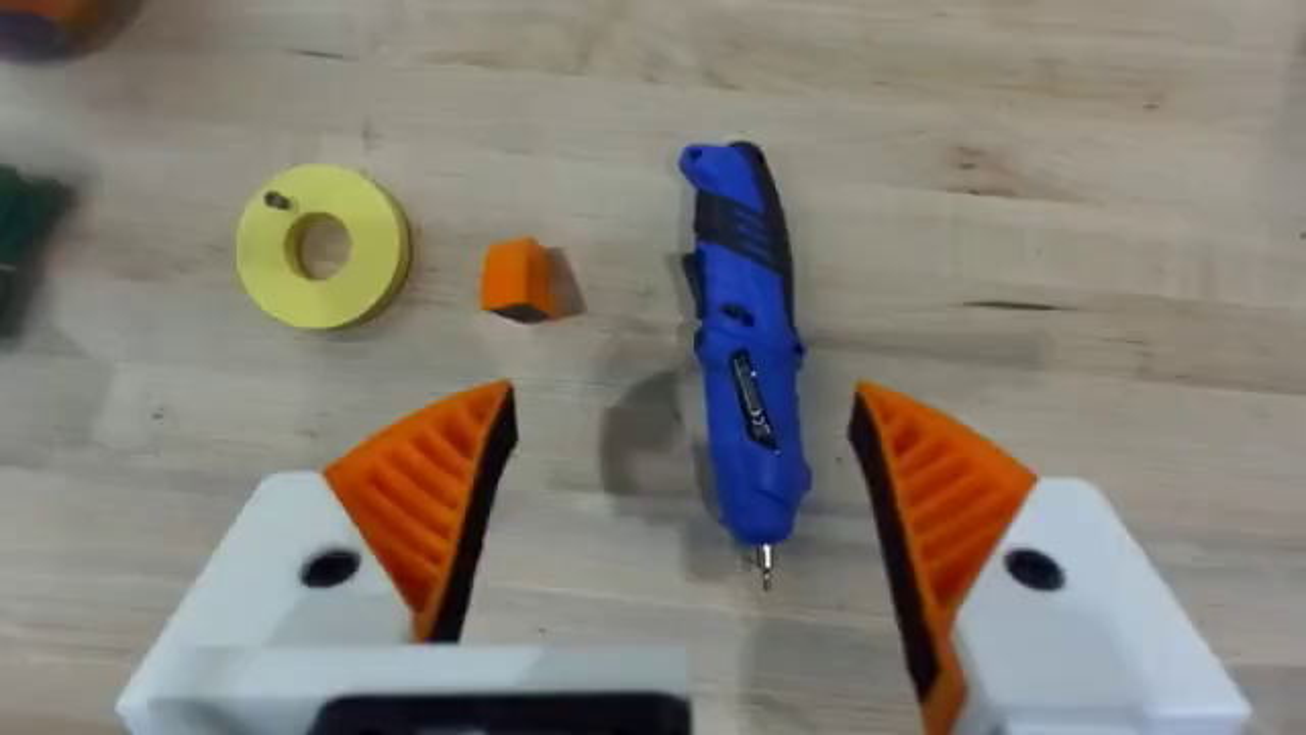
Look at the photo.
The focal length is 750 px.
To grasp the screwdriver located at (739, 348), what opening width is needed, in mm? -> It's about 53mm across.
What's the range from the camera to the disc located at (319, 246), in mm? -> Around 416mm.
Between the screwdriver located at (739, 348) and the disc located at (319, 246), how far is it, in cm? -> Roughly 24cm in a straight line.
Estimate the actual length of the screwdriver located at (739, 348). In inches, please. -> Around 8in long.
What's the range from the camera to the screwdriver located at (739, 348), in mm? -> It's about 371mm away.
